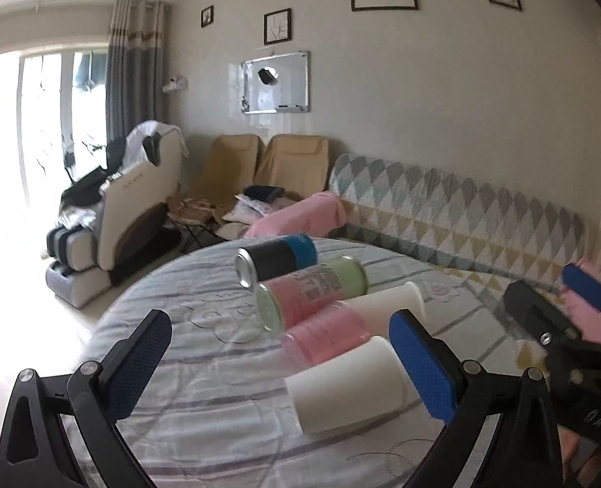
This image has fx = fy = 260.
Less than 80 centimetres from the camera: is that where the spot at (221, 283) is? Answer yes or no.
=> Yes
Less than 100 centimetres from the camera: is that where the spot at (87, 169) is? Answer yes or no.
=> No
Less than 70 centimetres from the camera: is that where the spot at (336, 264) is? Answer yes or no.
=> Yes
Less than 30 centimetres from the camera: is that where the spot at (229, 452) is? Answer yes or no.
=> Yes
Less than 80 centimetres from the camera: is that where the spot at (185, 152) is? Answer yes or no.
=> No
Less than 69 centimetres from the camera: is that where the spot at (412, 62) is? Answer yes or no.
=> No
